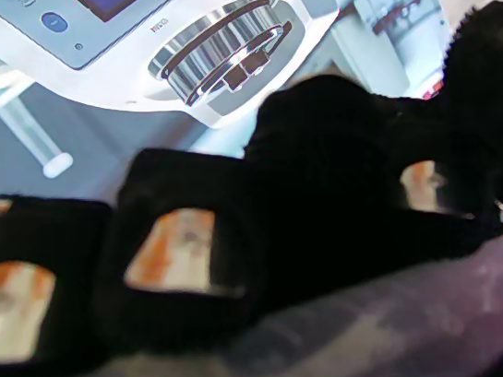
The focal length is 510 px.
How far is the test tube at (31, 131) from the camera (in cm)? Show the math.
Actual span ≈ 9.7 cm
Edge pixels: (8, 102), (62, 171)
Span in the image = √((62 − 8)² + (171 − 102)²) = 88 px
Depth = focal length × actual span / span in the image = 510 × 9.7 / 88 = 56.2 cm
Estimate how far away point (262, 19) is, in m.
0.880
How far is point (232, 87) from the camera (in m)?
0.808
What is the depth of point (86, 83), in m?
0.631
